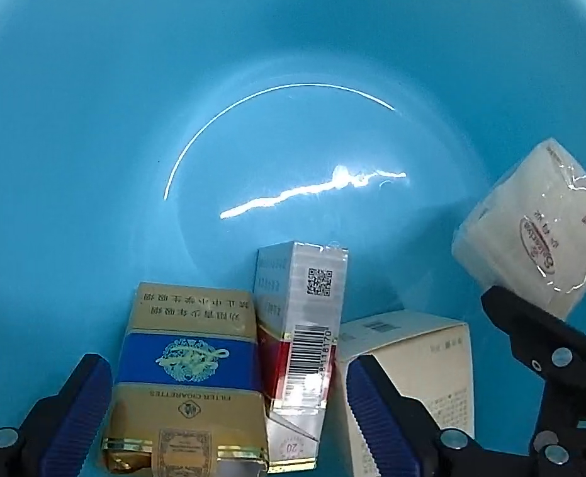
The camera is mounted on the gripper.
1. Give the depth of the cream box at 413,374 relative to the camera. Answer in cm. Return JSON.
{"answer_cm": 13.8}
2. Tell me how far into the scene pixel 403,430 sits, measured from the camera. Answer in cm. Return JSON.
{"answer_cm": 7.8}
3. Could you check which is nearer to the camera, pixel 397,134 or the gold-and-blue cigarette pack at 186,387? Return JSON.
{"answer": "gold-and-blue cigarette pack at 186,387"}
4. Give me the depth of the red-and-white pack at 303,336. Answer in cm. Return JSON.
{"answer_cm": 13.8}
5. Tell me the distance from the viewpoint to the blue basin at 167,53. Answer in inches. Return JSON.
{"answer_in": 5.7}
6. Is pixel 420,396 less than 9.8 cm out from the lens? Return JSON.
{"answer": false}
